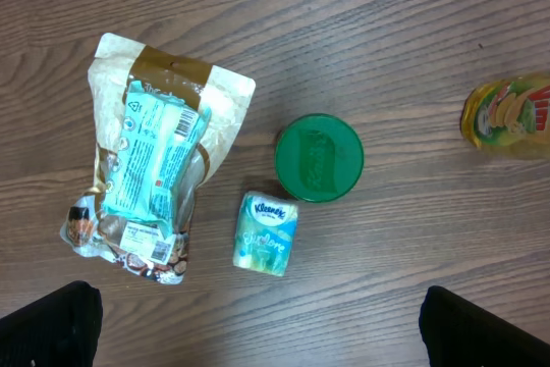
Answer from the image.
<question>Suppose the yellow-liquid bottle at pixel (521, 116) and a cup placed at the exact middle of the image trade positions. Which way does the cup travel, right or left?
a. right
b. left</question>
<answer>a.</answer>
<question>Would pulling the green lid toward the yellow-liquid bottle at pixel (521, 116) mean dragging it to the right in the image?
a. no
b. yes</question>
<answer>b.</answer>
